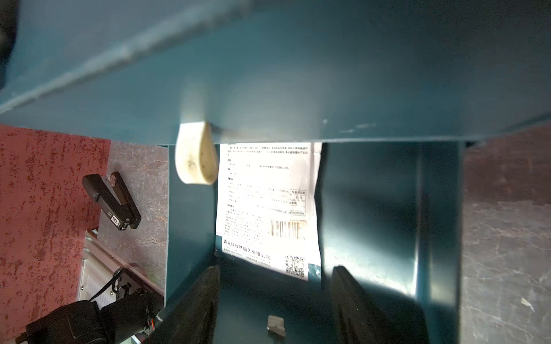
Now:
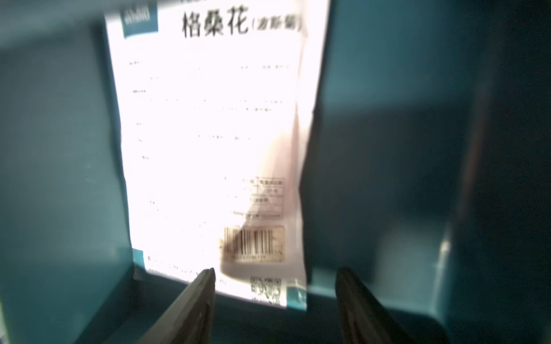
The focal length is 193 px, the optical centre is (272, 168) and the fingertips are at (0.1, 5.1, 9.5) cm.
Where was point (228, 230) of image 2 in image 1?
[273, 221]
